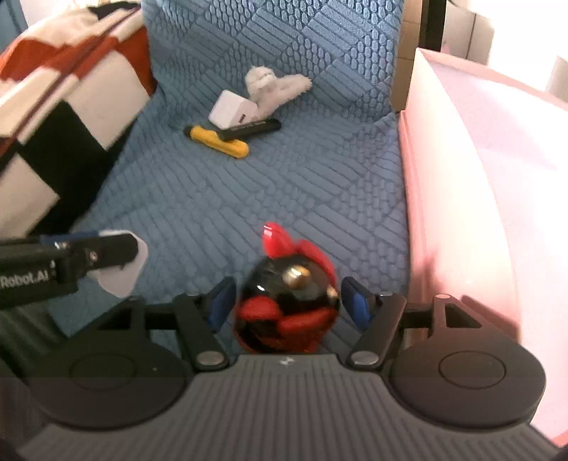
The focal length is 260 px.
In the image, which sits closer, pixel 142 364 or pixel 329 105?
pixel 142 364

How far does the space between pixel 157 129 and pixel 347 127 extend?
0.284 meters

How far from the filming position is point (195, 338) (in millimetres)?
64

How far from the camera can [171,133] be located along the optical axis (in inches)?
14.27

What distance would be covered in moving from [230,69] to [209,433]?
0.386 m

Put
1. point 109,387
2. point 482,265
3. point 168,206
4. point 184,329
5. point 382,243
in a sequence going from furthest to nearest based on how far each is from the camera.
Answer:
point 168,206, point 382,243, point 482,265, point 184,329, point 109,387

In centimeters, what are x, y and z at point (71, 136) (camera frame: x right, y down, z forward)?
(-28.7, -11.3, 24.3)

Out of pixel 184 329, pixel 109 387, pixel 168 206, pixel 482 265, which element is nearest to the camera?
pixel 109 387

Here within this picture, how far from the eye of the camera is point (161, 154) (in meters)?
0.346

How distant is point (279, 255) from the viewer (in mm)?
128

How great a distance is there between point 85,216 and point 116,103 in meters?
0.171

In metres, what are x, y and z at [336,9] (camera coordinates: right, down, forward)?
(0.054, -0.245, 0.225)

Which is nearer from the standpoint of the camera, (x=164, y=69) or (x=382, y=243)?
(x=382, y=243)

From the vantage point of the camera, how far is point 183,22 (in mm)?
264

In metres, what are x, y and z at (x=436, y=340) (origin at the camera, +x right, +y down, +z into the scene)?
(0.040, 0.032, 0.058)

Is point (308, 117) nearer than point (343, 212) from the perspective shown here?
No

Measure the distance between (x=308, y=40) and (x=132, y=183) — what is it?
304 millimetres

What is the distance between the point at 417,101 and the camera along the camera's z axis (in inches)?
8.78

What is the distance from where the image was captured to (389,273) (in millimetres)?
232

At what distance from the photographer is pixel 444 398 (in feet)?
0.127

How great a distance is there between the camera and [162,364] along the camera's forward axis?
0.050m

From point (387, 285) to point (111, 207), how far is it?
0.355m

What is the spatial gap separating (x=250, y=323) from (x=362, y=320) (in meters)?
0.051
